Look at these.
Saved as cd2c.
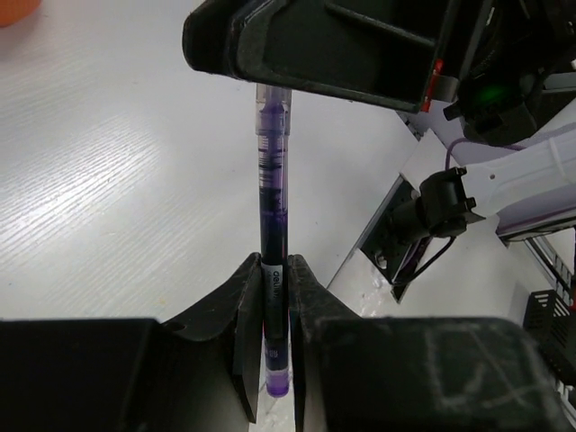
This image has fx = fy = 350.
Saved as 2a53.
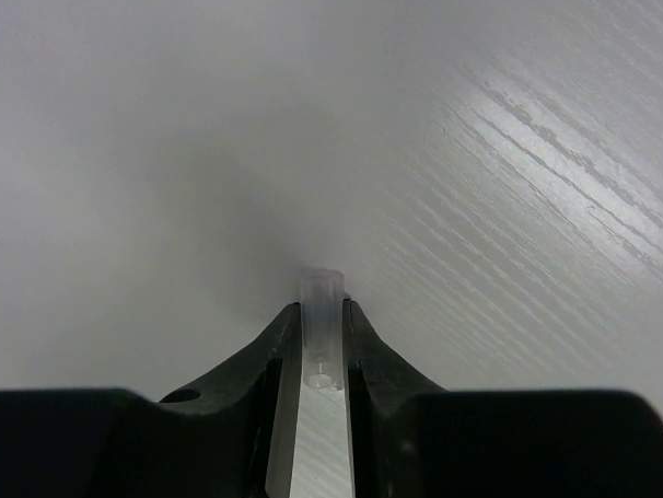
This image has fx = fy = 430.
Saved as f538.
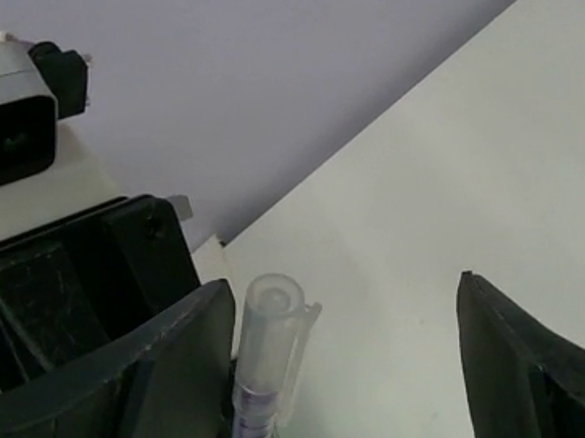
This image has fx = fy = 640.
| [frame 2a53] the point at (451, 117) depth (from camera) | 13 centimetres |
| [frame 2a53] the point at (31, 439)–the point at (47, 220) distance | 14 centimetres |
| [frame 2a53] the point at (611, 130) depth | 13 centimetres |
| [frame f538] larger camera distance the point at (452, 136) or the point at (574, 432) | The point at (452, 136) |
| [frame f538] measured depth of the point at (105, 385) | 9 centimetres |
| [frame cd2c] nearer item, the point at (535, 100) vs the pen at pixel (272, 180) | The pen at pixel (272, 180) |
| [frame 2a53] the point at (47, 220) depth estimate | 15 centimetres |
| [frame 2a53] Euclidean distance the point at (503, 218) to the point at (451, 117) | 4 centimetres |
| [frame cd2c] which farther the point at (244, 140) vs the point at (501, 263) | The point at (501, 263) |
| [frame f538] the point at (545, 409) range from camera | 8 centimetres |
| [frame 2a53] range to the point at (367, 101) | 13 centimetres |
